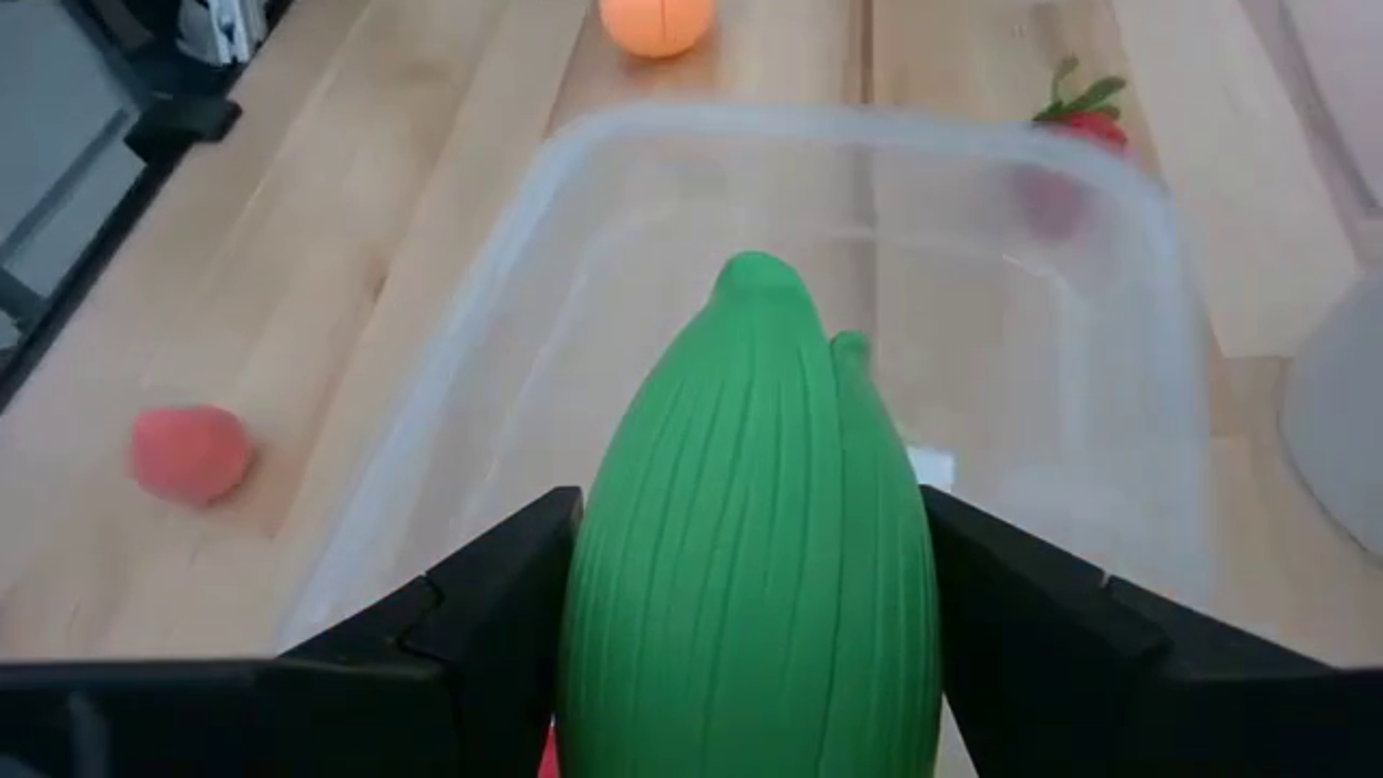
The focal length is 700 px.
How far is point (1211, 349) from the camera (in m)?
0.196
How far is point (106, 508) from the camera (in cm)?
23.7
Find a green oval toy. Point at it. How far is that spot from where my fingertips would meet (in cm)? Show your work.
Where the fingertips would meet: at (758, 514), depth: about 10.9 cm
Green oval toy: at (750, 647), depth: about 7.1 cm
Ahead = object depth - fingertip depth = 7.1 - 10.9 = -3.8 cm
Right of the fingertips: about -0.4 cm
Down from the fingertips: about 0.7 cm
Total distance = sqrt(ahead^2 + right^2 + down^2) = sqrt((-3.8)^2 + (-0.4)^2 + 0.7^2) = 3.9 cm
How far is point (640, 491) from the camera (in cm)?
8.1
